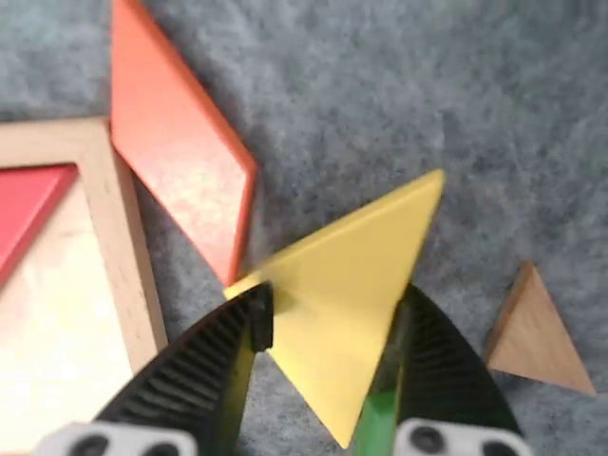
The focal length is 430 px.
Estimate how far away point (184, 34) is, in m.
0.101
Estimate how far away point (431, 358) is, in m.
0.094
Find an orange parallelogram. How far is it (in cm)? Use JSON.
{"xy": [180, 162], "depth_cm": 10.6}
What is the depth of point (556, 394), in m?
0.141
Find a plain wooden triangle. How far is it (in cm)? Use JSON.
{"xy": [532, 337], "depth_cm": 12.8}
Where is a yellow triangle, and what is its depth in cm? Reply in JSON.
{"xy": [343, 285], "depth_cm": 11.6}
